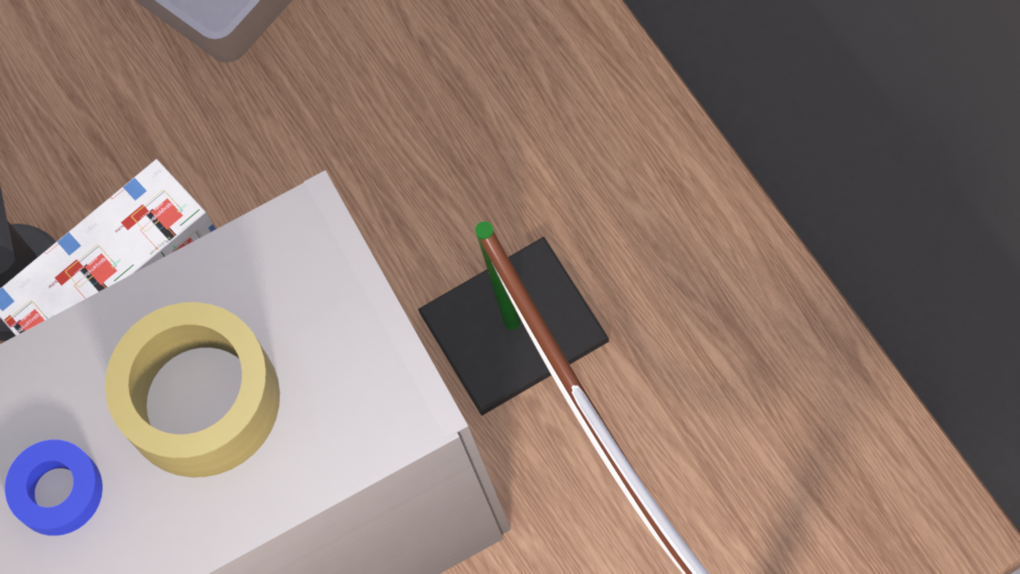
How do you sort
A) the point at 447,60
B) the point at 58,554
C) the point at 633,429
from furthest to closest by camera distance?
the point at 447,60, the point at 633,429, the point at 58,554

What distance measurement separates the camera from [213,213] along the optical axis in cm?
187.8

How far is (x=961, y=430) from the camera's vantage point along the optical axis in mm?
2475

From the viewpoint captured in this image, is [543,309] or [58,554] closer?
[58,554]

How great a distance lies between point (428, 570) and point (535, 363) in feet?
0.614

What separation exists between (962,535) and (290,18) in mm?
713

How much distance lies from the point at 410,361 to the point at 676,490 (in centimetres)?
32.9

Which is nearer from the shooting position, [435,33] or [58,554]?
[58,554]

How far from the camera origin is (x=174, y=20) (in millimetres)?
1915

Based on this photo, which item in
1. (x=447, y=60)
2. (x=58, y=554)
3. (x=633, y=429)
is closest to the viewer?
(x=58, y=554)

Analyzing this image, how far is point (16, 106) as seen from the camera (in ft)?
6.338

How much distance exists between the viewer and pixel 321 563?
158.0cm

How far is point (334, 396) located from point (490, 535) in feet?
0.881

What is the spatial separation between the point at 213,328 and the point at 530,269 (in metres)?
0.394

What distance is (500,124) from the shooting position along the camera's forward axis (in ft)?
6.166

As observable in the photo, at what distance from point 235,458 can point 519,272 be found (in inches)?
15.67

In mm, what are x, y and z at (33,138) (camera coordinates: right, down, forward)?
(-407, -127, 1920)

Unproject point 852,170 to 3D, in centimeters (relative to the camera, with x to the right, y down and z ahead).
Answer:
(34.8, -11.8, 228.4)

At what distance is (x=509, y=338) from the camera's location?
5.896 ft

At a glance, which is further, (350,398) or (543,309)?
(543,309)

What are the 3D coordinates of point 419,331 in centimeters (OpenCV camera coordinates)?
(-7.4, 3.6, 182.3)

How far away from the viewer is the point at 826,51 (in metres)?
2.135

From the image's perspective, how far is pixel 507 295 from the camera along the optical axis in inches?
68.04
